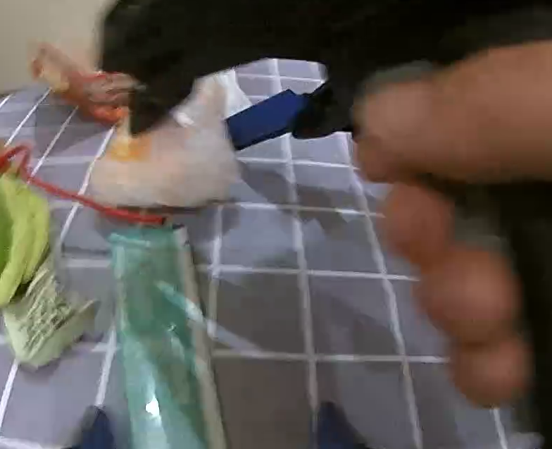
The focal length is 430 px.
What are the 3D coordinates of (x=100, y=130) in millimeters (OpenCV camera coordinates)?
(-101, -59, 239)

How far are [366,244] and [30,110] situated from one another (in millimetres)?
238

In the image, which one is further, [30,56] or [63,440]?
[30,56]

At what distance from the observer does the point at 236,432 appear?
115 millimetres

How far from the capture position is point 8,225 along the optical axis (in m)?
0.146

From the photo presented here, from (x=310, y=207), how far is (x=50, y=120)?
178mm

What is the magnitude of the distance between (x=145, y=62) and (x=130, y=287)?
7.5cm

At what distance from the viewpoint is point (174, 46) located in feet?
0.339

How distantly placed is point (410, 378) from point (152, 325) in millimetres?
88

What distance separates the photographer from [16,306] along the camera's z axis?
0.131 m

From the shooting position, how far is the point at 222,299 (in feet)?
0.501

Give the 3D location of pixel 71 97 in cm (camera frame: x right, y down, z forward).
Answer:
(-11.1, -7.6, 21.9)

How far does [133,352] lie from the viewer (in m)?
0.124

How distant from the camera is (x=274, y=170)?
218 mm

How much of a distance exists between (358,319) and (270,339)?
0.034m

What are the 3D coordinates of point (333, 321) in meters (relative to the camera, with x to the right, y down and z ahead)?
(0.021, 0.034, 0.150)

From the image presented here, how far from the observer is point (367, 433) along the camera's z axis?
12.0 centimetres

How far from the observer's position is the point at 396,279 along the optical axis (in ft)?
0.555

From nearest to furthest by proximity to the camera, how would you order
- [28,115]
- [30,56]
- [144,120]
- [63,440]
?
[63,440] < [144,120] < [28,115] < [30,56]

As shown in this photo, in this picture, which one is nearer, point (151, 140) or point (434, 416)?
point (434, 416)

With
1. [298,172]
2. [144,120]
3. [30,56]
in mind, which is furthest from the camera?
[30,56]

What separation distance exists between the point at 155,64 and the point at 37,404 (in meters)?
0.109
